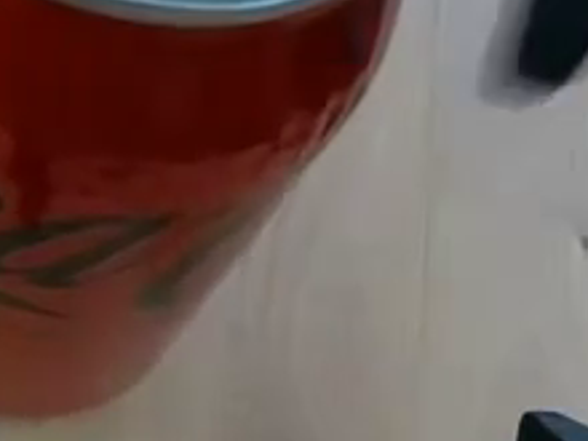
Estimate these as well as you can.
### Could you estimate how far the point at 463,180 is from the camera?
~9.3 inches

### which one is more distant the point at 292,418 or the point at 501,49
the point at 501,49

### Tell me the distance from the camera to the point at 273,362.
~7.6 inches

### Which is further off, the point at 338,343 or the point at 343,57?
the point at 338,343

